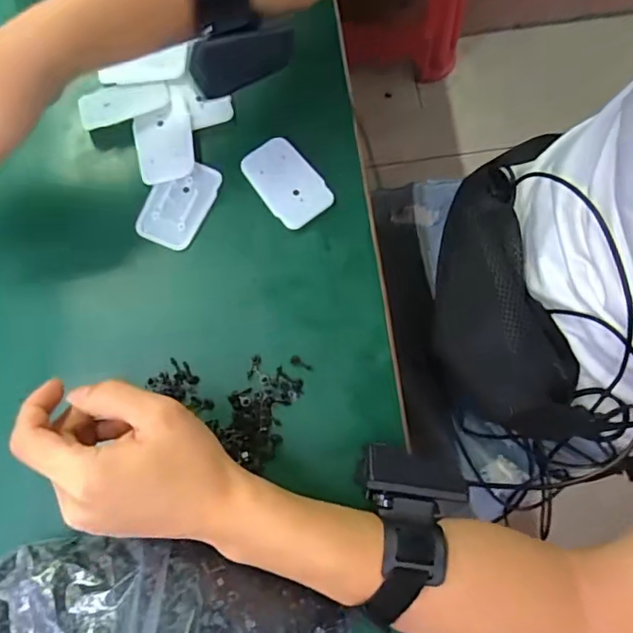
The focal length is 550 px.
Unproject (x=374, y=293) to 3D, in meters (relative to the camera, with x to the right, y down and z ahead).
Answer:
(0.043, -0.017, 0.407)

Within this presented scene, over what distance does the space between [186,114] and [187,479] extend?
281mm

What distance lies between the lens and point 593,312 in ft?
1.36

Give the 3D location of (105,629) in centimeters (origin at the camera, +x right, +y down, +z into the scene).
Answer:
(-11.4, 17.0, 29.7)

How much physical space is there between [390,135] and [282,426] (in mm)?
979

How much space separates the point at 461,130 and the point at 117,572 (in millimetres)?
1156

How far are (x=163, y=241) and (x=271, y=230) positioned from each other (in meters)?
0.08

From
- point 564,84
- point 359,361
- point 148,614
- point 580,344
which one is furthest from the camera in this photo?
point 564,84

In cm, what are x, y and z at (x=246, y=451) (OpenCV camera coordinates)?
(-4.7, 9.1, 37.1)

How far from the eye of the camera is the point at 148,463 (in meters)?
0.28

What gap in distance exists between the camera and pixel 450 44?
1305mm

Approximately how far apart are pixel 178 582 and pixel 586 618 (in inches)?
8.82

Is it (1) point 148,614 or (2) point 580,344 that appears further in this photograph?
(2) point 580,344

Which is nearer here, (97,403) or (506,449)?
(97,403)

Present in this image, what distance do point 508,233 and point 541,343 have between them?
9.7cm

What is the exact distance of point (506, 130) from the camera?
1218 millimetres

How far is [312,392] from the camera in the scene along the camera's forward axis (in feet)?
1.27

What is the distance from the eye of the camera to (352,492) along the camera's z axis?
1.213ft

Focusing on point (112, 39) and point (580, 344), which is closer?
point (112, 39)

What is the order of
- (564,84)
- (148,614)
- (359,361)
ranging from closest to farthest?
(148,614) < (359,361) < (564,84)

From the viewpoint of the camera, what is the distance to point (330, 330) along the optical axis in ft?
1.29

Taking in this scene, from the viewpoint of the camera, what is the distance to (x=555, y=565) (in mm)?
314

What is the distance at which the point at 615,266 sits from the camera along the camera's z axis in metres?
0.39
